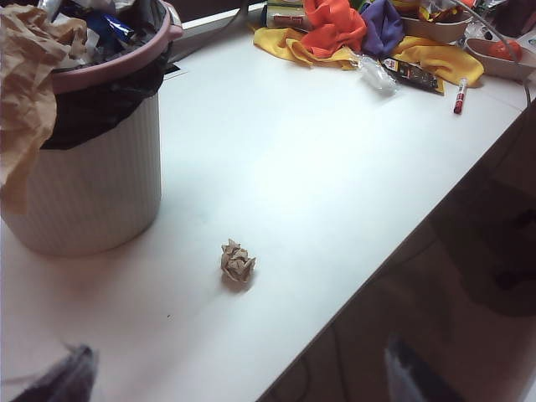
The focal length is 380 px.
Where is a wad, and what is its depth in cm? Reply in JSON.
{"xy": [239, 262], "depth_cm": 46.9}
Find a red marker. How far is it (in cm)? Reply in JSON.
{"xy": [460, 95], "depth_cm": 85.2}
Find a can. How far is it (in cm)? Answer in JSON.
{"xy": [93, 176], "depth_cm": 37.8}
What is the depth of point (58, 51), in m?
0.27
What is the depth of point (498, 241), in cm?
161.5
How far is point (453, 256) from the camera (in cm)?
153.0
